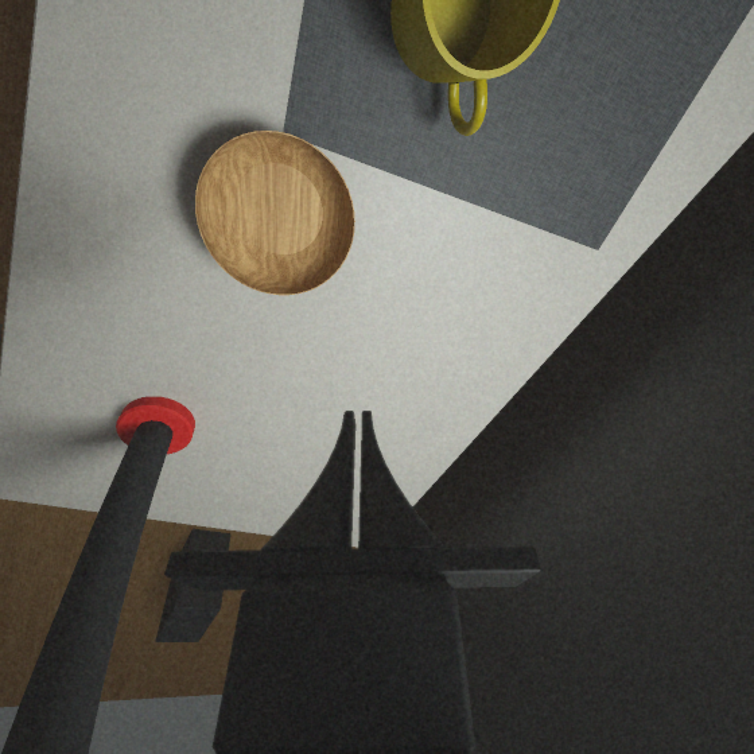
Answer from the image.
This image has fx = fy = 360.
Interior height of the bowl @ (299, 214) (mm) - 47 mm
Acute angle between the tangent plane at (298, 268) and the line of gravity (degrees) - 40 degrees
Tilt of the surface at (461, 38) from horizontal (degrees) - 0 degrees
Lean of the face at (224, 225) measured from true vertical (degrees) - 42 degrees
